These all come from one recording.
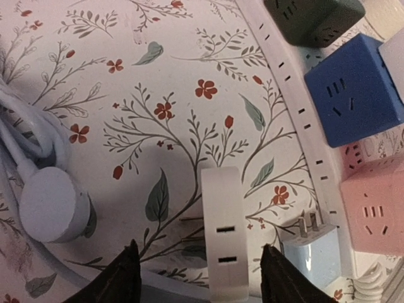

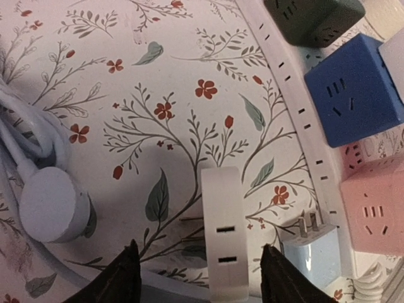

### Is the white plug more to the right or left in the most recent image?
left

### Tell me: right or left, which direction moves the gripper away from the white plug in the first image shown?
right

